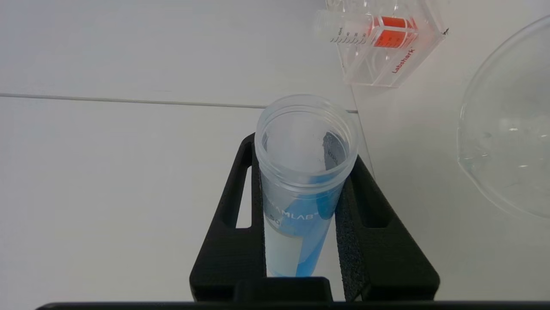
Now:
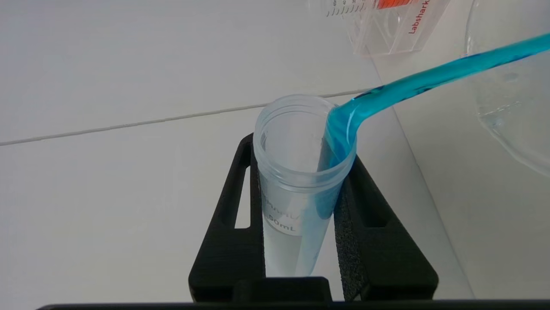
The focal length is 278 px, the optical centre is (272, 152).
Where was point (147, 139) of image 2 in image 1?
[124, 119]
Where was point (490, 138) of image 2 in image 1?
[442, 173]
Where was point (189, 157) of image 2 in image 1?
[167, 146]
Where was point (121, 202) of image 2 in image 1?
[87, 180]
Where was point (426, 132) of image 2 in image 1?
[388, 158]
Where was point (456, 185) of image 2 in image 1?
[407, 208]
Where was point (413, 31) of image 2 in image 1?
[396, 71]
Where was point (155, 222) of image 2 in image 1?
[123, 206]
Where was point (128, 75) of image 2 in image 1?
[110, 48]
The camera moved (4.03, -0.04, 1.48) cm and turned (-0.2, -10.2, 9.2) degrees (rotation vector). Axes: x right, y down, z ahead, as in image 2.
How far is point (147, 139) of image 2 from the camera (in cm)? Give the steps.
In image 1: (124, 119)
Lens distortion: small
Corrected for the turn = (124, 119) rotated by (0.2, 10.2, -9.2) degrees = (179, 139)
Disparity in x = 179 - 147 = 32 px
Pixels from centre = 179 - 272 = -93 px
Depth = (focal length · move right - pixels from centre · move ahead) / disparity = (278 · 4.03 - (-93) · 1.48) / 32 = (1120.34 - (-137.64)) / 32 = 1257.98 / 32 = 39.3 cm
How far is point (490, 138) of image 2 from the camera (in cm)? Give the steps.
In image 1: (442, 173)
Lens distortion: small
Corrected for the turn = (442, 173) rotated by (0.2, 10.2, -9.2) degrees = (520, 139)
Disparity in x = 520 - 490 = 30 px
Pixels from centre = 520 - 272 = 248 px
Depth = (focal length · move right - pixels from centre · move ahead) / disparity = (278 · 4.03 - 248 · 1.48) / 30 = (1120.34 - 367.04) / 30 = 753.3 / 30 = 25.1 cm
